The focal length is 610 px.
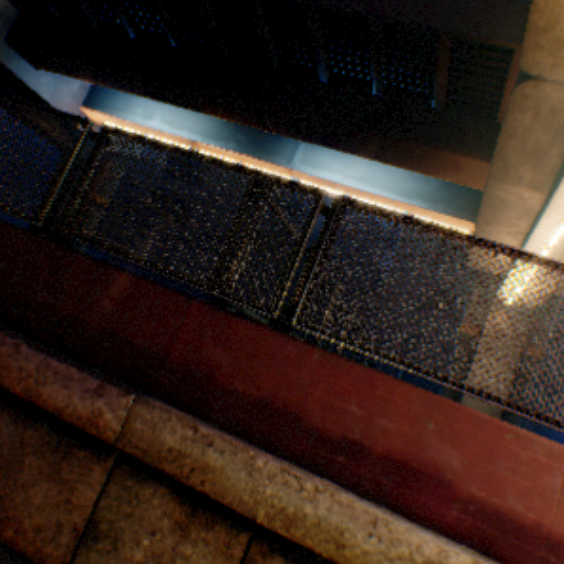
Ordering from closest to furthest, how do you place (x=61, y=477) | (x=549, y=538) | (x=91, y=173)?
1. (x=549, y=538)
2. (x=61, y=477)
3. (x=91, y=173)

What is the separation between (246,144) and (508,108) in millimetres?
12994

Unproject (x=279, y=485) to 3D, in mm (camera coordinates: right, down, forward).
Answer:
(-33, 1373, 4361)

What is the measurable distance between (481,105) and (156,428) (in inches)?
593

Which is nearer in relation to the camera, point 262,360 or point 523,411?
point 523,411

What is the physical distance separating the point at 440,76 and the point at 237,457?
13737 mm

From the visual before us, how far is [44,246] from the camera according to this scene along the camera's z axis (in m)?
5.60

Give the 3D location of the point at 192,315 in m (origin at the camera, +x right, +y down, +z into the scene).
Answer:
(-0.77, 0.25, 5.15)

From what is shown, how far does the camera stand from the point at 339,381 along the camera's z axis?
4778 millimetres

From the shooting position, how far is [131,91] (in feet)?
71.2

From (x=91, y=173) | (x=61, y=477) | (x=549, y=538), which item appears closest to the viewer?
(x=549, y=538)

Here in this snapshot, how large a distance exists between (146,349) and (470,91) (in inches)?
549

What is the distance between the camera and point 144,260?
5426 mm

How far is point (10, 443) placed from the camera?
16.5ft

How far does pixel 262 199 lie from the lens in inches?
213

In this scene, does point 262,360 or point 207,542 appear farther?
point 262,360

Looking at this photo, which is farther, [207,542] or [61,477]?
[61,477]

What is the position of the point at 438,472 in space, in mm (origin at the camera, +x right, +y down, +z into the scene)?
(1090, 1310, 4512)

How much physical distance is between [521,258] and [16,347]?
4.12 meters

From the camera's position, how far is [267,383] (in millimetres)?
4893

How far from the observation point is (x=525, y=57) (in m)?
11.0

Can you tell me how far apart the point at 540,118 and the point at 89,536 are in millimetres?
12036

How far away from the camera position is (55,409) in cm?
483
